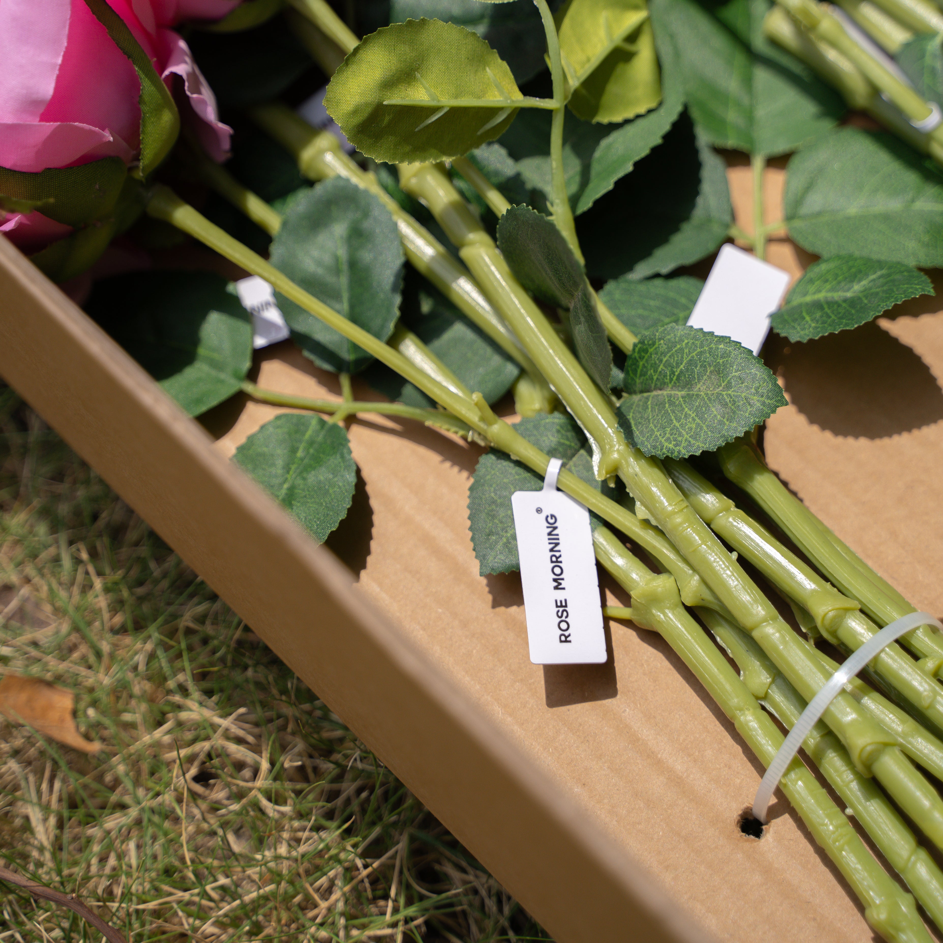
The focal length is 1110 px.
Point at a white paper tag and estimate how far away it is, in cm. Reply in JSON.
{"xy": [558, 575], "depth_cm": 26.4}
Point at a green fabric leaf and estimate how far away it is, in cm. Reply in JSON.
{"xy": [419, 90], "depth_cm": 24.1}
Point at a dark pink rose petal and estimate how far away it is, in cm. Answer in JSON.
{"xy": [196, 95], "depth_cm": 26.8}
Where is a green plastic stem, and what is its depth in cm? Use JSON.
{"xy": [518, 308], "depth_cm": 26.9}
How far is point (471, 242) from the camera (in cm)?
27.6
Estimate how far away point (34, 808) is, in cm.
30.2
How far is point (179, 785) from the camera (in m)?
0.30
